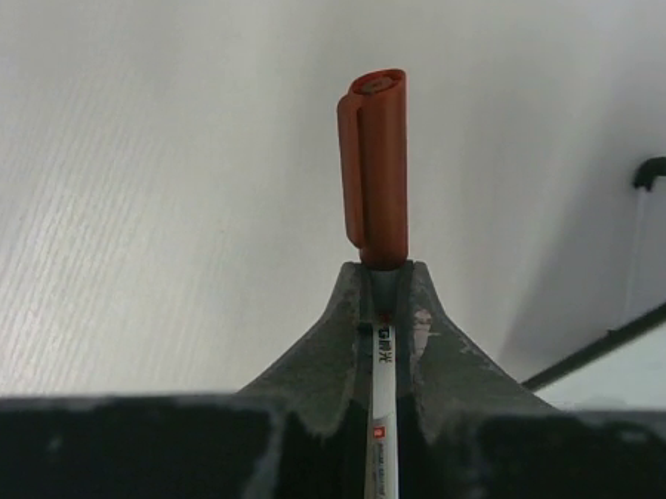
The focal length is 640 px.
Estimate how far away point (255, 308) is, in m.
0.30
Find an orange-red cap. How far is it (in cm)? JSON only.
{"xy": [375, 159], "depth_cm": 12.1}
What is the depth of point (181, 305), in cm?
28.6
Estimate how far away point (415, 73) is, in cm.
31.6
